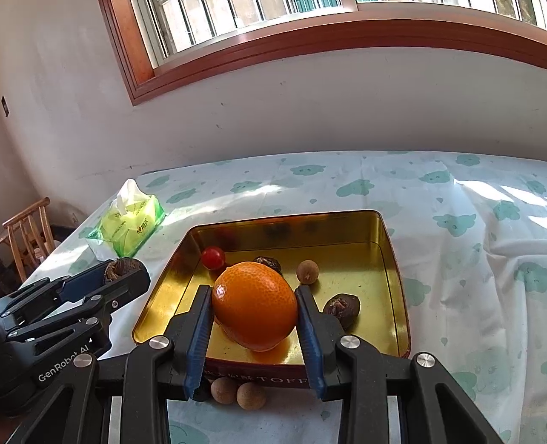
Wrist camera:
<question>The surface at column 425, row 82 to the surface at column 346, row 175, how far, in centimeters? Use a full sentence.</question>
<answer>The distance separating the surface at column 425, row 82 and the surface at column 346, row 175 is roughly 32.2 cm.</answer>
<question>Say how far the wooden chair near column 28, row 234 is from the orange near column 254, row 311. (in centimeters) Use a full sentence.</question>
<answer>The actual distance between the wooden chair near column 28, row 234 and the orange near column 254, row 311 is close to 146.3 cm.</answer>
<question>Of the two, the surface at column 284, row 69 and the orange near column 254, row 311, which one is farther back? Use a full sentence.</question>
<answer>As for the surface at column 284, row 69 and the orange near column 254, row 311, the farther away is the surface at column 284, row 69.</answer>
